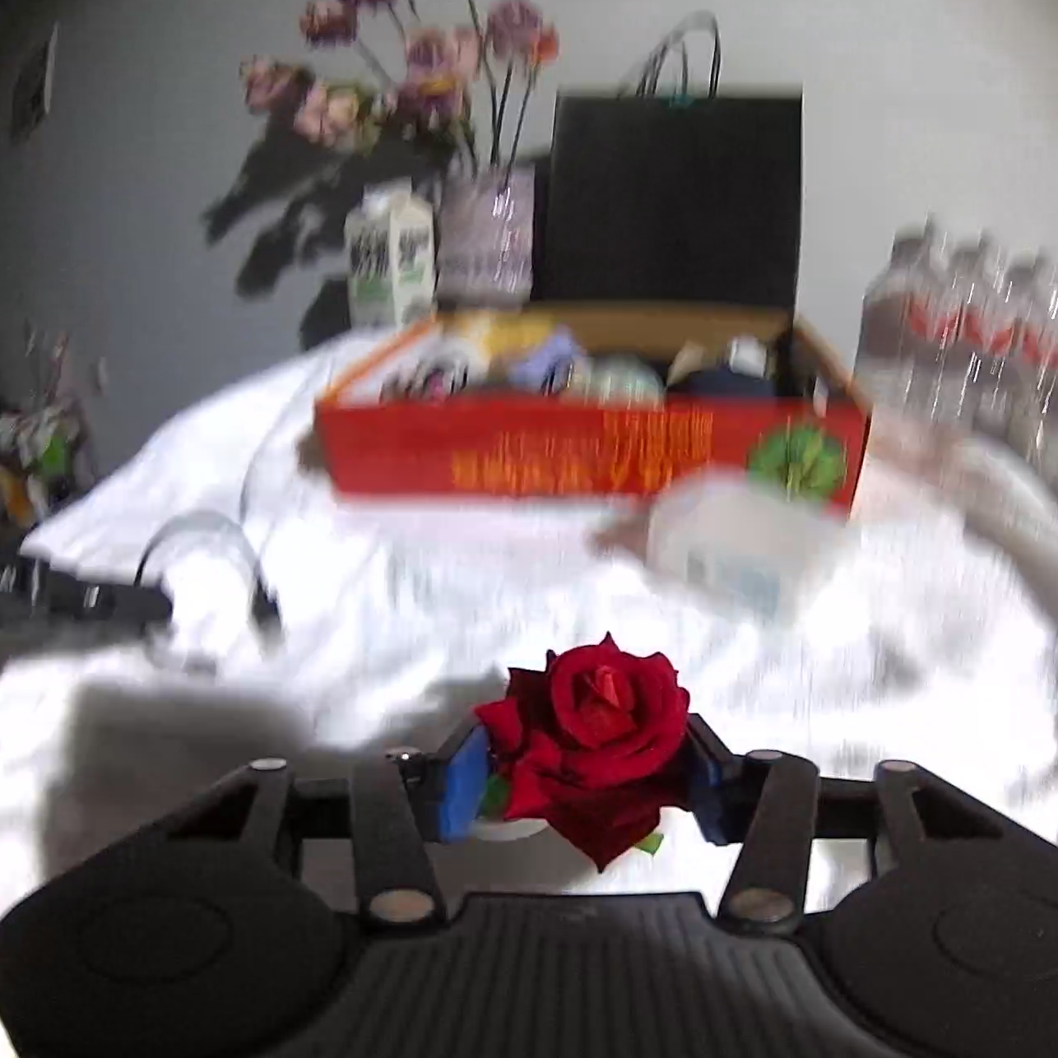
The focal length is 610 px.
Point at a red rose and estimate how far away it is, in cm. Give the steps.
Pixel: (589, 733)
Edges: (563, 653), (626, 849)
Span in pixels = sqrt((626 - 563)^2 + (849 - 653)^2) = 206 px
True span ≈ 4.5 cm
Distance from the camera = focal length * true span / span in pixels = 610 * 4.5 / 206 = 13.3 cm
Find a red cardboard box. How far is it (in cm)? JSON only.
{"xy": [461, 447], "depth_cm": 33.3}
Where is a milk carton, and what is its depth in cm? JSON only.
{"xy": [387, 231], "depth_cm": 53.1}
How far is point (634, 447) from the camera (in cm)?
31.8
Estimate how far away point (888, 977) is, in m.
0.042
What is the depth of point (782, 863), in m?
0.063
